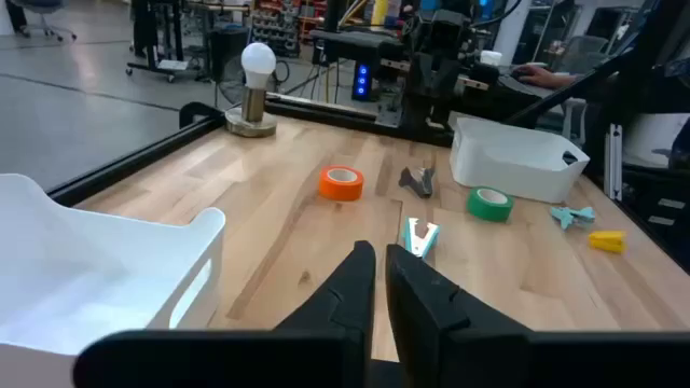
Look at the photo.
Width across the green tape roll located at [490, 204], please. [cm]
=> 6 centimeters
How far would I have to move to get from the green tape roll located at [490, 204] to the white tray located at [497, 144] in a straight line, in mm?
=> 251 millimeters
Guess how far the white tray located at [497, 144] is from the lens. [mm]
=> 691 millimeters
